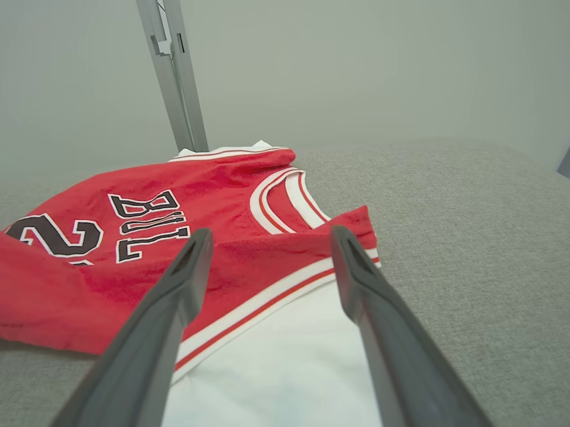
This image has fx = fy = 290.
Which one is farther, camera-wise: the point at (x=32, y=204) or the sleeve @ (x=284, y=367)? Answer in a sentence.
From the camera's viewpoint, the farther of the point at (x=32, y=204) and the sleeve @ (x=284, y=367) is the point at (x=32, y=204).
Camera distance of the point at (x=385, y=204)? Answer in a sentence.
Judging by eye, the point at (x=385, y=204) is 29.6 centimetres from the camera.
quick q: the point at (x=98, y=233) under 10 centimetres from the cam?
nope
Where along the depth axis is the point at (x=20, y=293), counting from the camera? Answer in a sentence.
From the viewpoint of this photo, the point at (x=20, y=293) is 17.4 centimetres away.
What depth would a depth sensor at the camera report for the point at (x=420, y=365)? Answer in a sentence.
Looking through the camera, the point at (x=420, y=365) is about 6.3 centimetres away.
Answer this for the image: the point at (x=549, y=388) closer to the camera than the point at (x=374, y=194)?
yep
